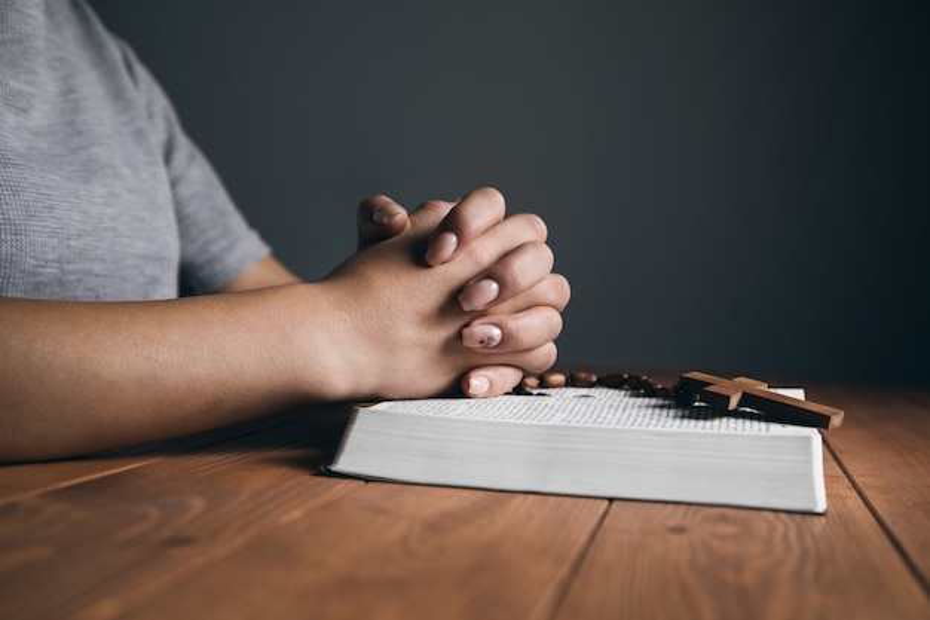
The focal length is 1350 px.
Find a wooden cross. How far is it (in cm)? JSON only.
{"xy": [756, 400], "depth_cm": 60.9}
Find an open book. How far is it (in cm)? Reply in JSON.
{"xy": [589, 449], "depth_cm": 55.9}
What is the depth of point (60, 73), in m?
0.867
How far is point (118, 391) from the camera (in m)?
0.613
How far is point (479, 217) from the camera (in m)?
0.709
